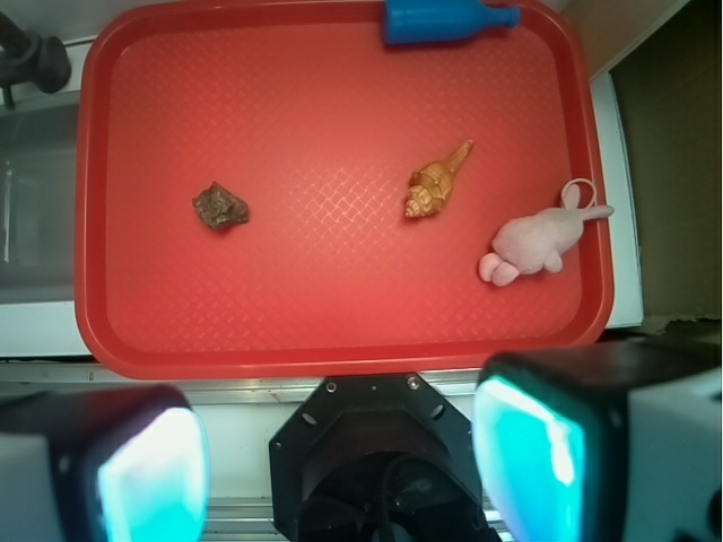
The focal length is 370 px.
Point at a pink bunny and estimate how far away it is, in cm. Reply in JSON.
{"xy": [539, 237], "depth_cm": 25.4}
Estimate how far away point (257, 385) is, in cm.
28.2
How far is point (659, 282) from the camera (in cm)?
28.0
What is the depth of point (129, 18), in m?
0.283
